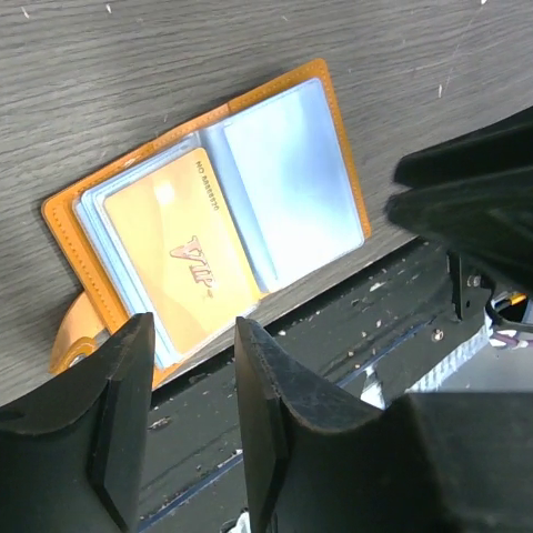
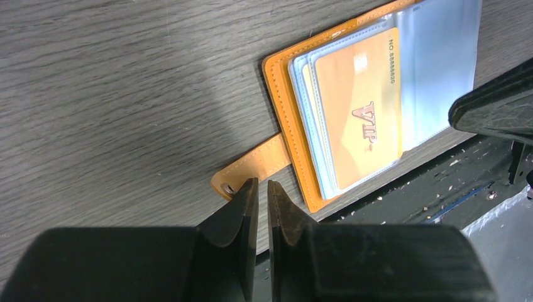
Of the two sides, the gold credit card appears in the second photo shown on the right.
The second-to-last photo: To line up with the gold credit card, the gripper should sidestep left.
